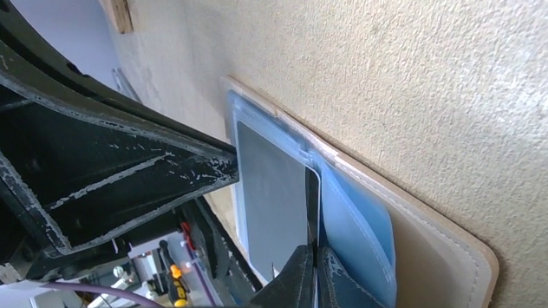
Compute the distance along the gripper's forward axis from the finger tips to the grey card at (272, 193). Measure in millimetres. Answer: 32 millimetres ahead.
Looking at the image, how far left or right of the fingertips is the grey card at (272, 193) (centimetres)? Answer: My estimate is 2.0 centimetres to the left.
